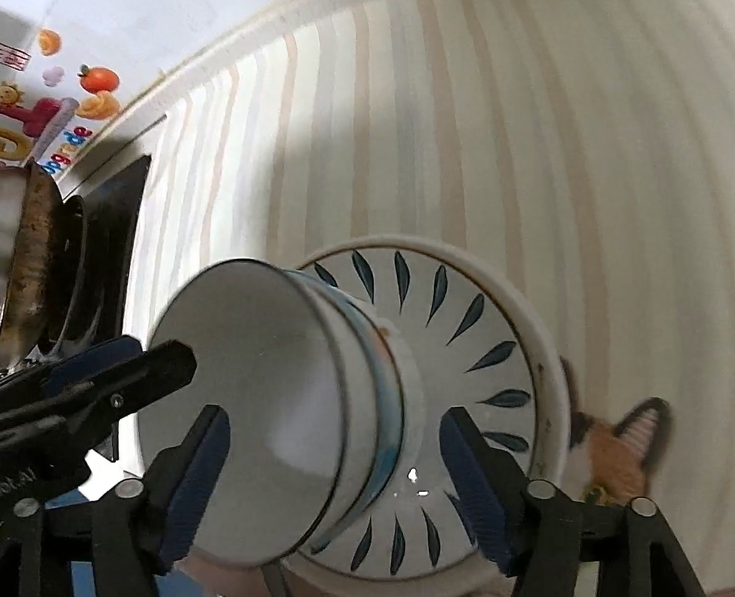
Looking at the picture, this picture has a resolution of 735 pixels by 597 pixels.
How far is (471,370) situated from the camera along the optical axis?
179 millimetres

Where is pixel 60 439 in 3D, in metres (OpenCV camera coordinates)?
(-0.092, 0.043, 0.082)

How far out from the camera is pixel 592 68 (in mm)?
194

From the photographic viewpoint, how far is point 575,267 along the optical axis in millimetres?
195

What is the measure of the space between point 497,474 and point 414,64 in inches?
11.31

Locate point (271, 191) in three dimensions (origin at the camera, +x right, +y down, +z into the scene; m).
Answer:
(-0.080, -0.091, 0.305)

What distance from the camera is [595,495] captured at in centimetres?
16.7

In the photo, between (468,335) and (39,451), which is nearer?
(39,451)

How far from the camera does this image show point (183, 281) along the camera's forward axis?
0.345 m

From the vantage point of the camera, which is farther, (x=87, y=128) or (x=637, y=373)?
(x=87, y=128)

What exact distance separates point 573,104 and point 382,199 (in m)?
0.151

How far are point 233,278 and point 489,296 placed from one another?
11.4 cm

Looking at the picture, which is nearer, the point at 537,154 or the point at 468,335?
the point at 468,335

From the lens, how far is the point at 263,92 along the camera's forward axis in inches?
13.29

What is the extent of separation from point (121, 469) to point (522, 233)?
49.3cm

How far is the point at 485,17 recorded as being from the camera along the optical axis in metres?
0.234

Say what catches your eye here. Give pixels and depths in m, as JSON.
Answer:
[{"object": "wider white plate", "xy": [553, 394], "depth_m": 0.153}, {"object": "tabletop", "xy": [615, 190], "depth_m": 0.186}]

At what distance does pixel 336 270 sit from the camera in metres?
0.218
